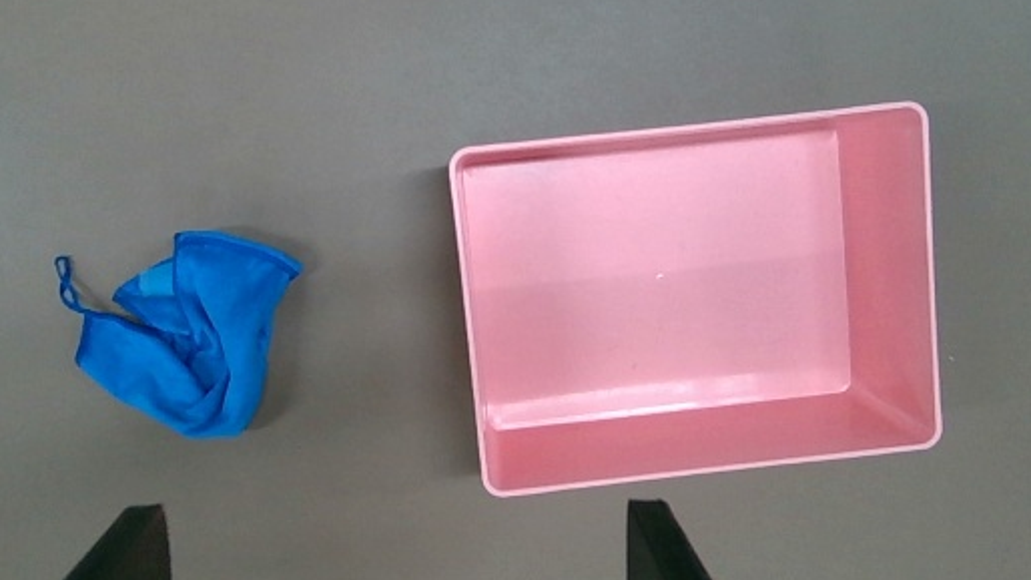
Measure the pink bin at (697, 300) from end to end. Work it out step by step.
Real size ~ 33.8 cm
Edge pixels: (468, 323), (931, 275)
Apparent size = sqrt((931 - 468)**2 + (323 - 275)**2) = 465 px
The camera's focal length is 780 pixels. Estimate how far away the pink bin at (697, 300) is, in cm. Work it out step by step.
Distance from the camera = focal length * real size / apparent size = 780 * 33.8 / 465 = 56.7 cm
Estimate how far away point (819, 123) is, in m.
0.61
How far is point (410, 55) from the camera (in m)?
0.60
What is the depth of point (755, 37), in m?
0.60
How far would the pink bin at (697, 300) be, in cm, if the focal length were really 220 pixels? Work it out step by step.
Distance from the camera = focal length * real size / apparent size = 220 * 33.8 / 465 = 16.0 cm
